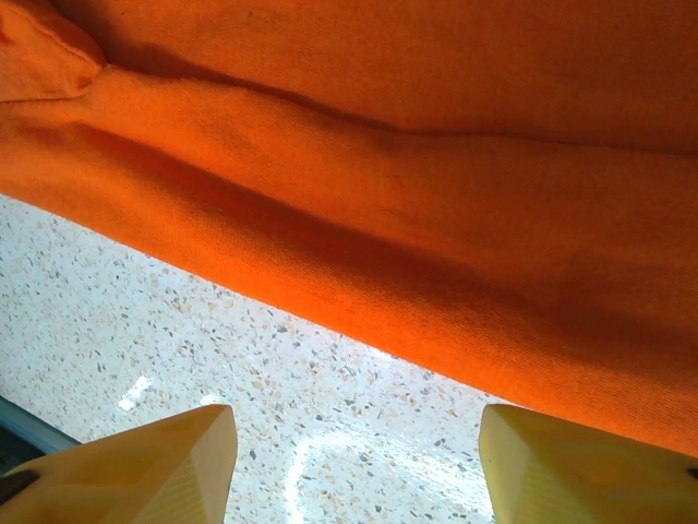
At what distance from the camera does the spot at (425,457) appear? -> 15.5 centimetres
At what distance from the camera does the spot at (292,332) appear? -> 16.2 centimetres
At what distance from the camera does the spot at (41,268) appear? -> 21.9 centimetres
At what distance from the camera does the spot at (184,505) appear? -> 6.8 centimetres
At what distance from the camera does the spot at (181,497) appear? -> 6.6 centimetres
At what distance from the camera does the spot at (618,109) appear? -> 9.8 centimetres
